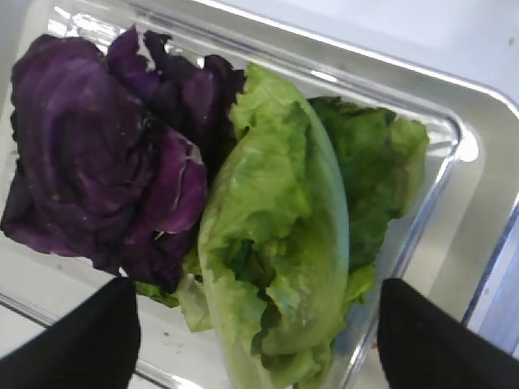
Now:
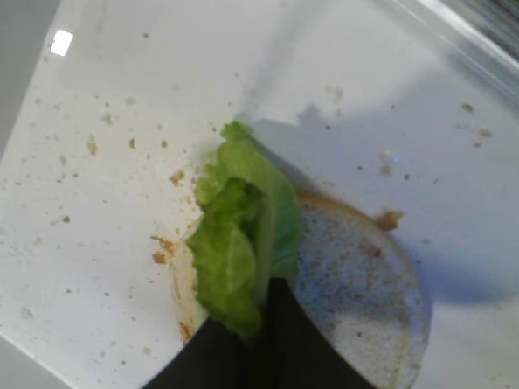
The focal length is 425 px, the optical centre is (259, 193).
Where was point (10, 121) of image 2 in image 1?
out of view
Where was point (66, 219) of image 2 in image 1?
out of view
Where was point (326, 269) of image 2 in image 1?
out of view
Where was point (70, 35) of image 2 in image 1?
out of view
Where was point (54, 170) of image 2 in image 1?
out of view
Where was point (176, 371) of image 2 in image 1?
on the gripper
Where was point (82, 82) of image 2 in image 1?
out of view
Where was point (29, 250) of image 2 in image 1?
out of view
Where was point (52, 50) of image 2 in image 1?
out of view
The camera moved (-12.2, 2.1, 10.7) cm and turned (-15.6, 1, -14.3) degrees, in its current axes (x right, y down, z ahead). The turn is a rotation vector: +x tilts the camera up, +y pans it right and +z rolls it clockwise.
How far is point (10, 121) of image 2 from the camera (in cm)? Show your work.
Match in image 1: out of view, so can't triangulate
Depth ≈ 16.0 cm
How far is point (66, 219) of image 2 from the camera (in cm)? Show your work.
Match in image 1: out of view, so can't triangulate
Depth ≈ 16.9 cm
